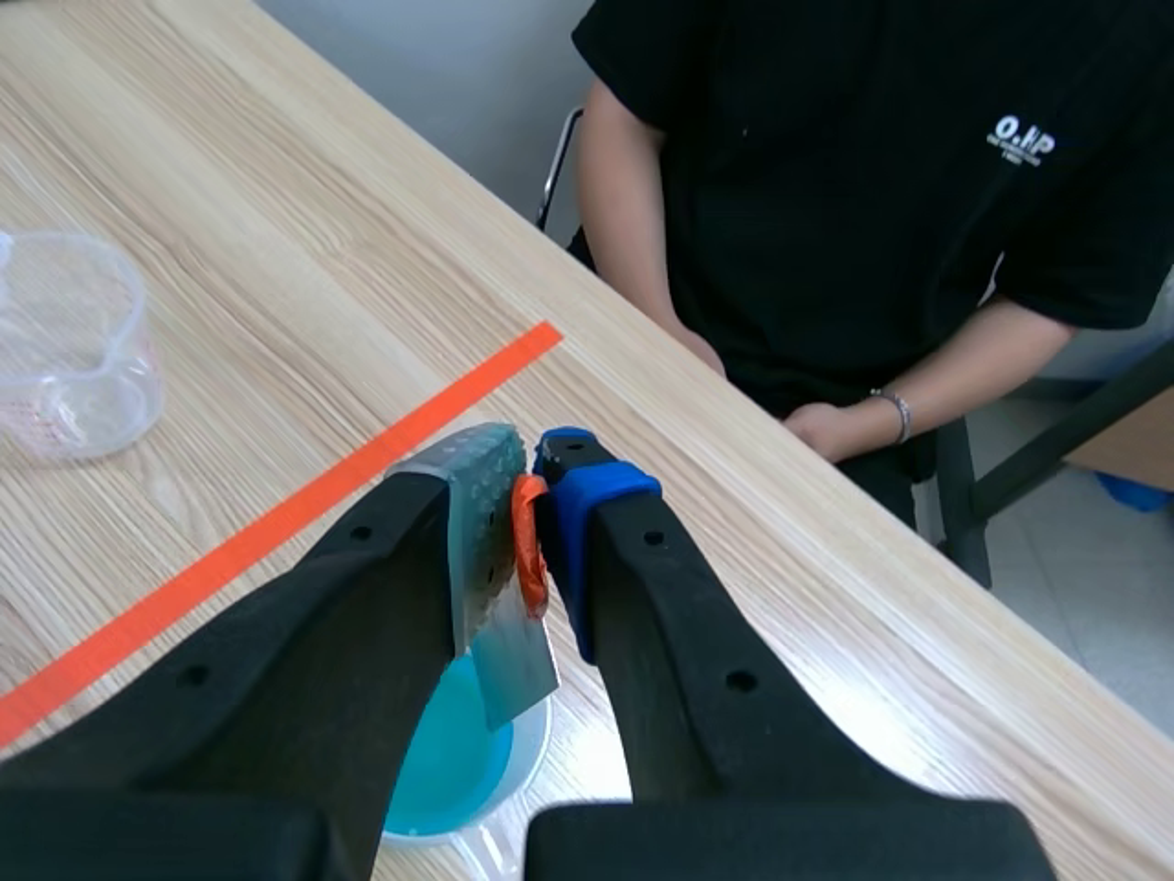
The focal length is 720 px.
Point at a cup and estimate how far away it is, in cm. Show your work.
Position in the image: (103, 413)
Edges: (81, 235), (81, 457)
Span in the image = 457 - 235 = 222 px
Actual span ~ 11.2 cm
Depth = focal length * actual span / span in the image = 720 * 11.2 / 222 = 36.3 cm
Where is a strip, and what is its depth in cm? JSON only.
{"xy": [107, 646], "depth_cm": 33.6}
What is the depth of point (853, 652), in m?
0.42
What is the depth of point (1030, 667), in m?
0.45
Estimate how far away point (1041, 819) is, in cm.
39.6
